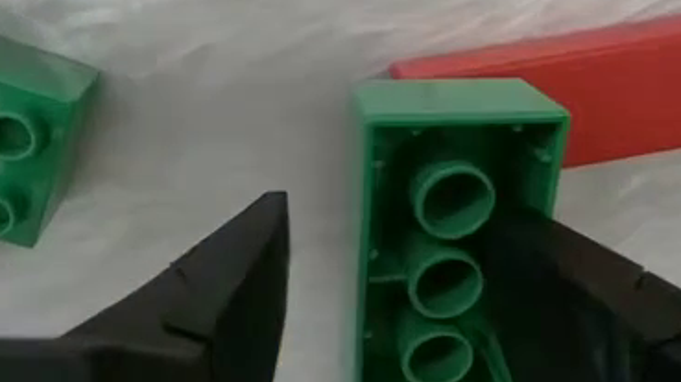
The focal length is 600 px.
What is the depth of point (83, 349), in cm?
3.6
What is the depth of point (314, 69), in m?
0.128
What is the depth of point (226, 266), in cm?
7.4
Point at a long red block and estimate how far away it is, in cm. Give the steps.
Location: (663, 83)
Edges: (584, 32), (606, 160)
Size in the image = sqrt((606 - 584)**2 + (160 - 32)**2) = 130 px
Actual size ~ 2.6 cm
Depth = focal length * actual size / size in the image = 600 * 2.6 / 130 = 12.0 cm
